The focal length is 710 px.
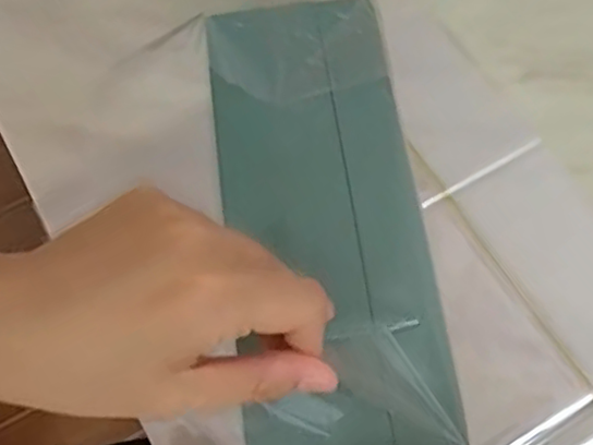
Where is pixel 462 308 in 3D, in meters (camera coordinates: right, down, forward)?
(0.156, 0.080, 0.667)

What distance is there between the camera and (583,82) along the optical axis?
2.535 feet

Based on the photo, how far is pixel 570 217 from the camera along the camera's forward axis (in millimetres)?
719

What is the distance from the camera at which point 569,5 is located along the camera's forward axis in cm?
80.7

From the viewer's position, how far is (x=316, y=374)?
25.8 cm

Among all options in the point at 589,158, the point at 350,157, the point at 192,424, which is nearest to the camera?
the point at 350,157

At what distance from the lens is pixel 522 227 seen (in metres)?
0.717

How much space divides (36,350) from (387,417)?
0.138 m

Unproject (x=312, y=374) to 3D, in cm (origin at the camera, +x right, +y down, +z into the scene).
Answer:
(0.6, 5.5, 25.7)

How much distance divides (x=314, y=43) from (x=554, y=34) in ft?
1.706

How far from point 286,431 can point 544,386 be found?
420 millimetres

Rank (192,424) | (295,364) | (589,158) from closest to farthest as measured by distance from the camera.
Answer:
(295,364)
(192,424)
(589,158)

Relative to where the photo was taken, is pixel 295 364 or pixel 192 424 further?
pixel 192 424

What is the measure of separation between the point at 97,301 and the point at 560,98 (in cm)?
65.7

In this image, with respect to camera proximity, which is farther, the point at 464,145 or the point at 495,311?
the point at 464,145

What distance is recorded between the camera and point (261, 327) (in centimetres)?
24.4

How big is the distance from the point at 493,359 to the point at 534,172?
20.9 cm

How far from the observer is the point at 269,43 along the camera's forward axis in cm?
37.7

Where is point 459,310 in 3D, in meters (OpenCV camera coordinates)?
(0.153, 0.082, 0.665)

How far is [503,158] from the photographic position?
74.5cm

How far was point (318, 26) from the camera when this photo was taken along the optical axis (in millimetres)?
376

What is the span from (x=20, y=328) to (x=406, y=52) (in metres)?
0.620

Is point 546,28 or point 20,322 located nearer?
point 20,322
